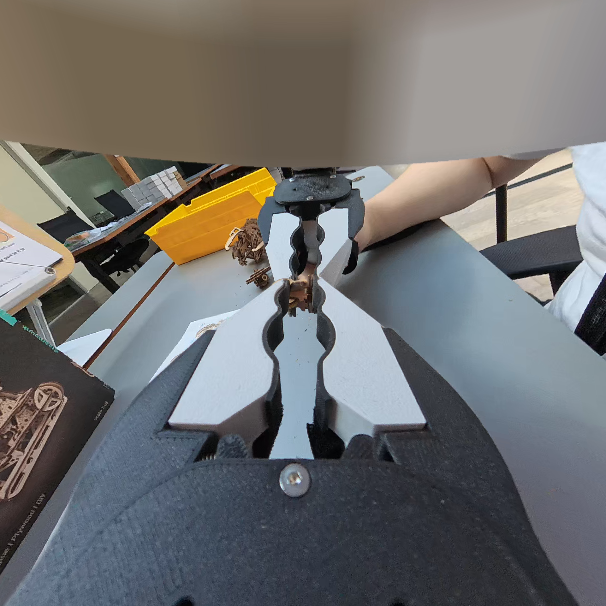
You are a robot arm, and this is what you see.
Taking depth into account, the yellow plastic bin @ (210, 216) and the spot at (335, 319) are 54.9 centimeters apart.
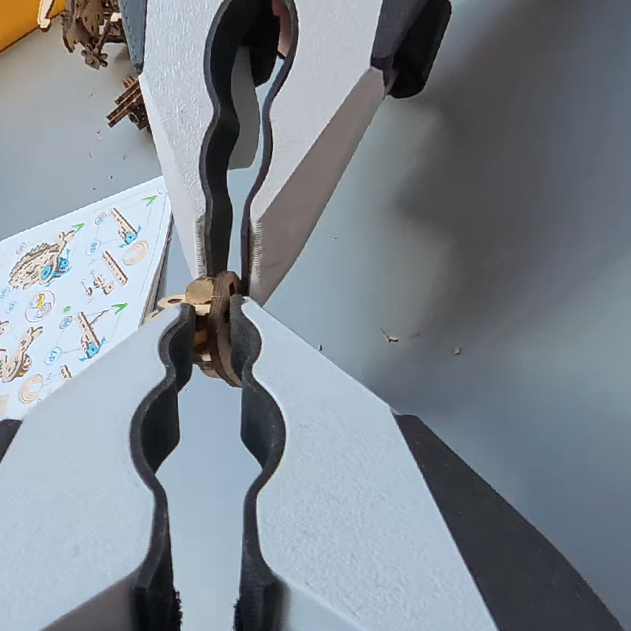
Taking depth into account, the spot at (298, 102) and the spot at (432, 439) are 9.2 centimeters apart.
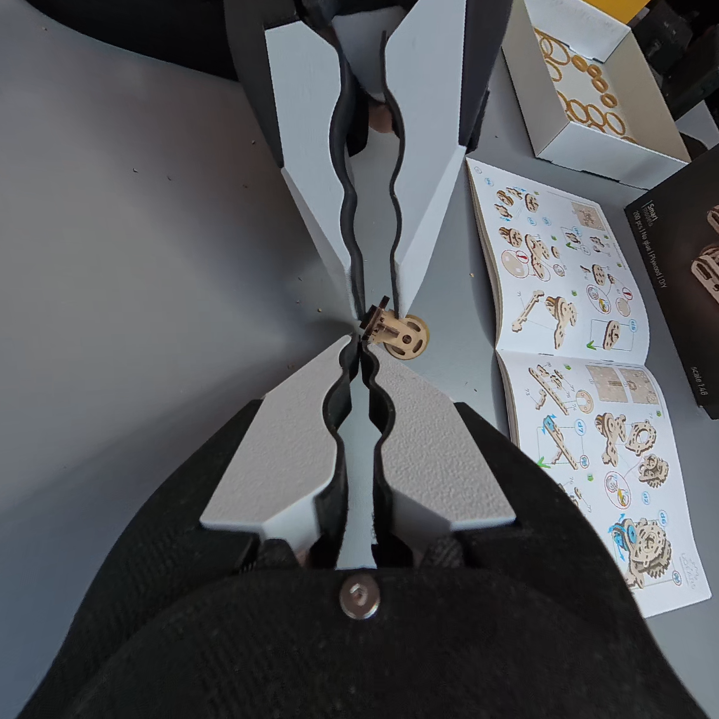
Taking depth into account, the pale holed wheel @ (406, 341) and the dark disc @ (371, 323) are 2.0 centimeters apart.
